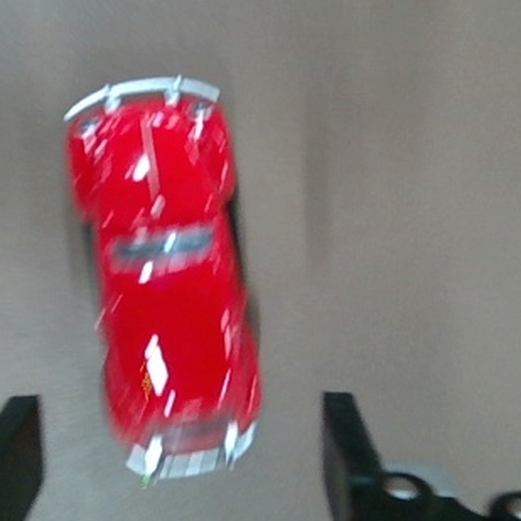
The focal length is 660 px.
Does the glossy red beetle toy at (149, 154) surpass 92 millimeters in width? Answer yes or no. no
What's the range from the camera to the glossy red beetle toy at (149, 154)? Its depth is about 17.1 centimeters.
